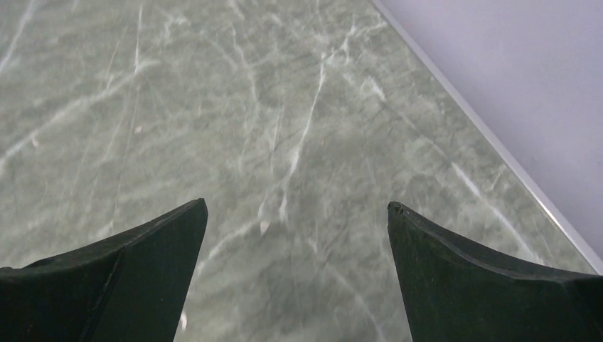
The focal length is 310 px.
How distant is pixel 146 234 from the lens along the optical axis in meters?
0.097

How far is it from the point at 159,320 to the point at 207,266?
0.097m

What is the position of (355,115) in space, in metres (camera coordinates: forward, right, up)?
(0.268, 0.042, 0.047)

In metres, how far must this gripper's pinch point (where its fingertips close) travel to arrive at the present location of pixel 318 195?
0.080

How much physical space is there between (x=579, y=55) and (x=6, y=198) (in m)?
0.420

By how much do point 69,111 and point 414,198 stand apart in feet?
0.949

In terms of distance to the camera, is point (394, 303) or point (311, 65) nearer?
point (394, 303)

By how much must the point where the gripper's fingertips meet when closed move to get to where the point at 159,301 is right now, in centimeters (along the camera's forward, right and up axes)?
(-4.6, -4.4, -2.6)

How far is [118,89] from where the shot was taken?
0.270 m

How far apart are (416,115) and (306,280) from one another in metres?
0.168

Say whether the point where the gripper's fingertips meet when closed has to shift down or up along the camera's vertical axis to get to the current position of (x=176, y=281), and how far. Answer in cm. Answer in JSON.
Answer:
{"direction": "down", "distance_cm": 2.4}

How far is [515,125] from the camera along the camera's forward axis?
281mm

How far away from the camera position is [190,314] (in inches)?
7.26

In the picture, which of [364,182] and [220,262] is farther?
[364,182]

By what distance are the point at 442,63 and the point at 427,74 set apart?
2.21 inches

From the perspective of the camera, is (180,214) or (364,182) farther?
(364,182)

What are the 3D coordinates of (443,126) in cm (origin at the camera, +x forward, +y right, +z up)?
(26.6, 11.8, 3.7)

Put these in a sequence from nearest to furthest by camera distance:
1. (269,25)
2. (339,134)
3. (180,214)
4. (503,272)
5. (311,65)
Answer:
1. (503,272)
2. (180,214)
3. (339,134)
4. (311,65)
5. (269,25)

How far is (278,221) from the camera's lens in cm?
21.6

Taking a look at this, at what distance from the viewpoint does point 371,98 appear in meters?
0.277

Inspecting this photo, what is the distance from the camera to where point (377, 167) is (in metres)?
0.242

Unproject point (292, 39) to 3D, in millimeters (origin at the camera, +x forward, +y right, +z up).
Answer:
(313, -15, 132)

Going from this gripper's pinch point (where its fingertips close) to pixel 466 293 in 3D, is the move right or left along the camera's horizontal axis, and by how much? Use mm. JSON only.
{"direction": "right", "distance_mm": 45}

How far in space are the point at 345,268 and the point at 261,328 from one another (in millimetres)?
63

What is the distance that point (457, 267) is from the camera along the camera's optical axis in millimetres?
79

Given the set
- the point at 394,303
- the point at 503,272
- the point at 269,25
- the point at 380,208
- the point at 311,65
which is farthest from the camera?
the point at 269,25

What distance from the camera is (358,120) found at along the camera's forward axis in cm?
26.4
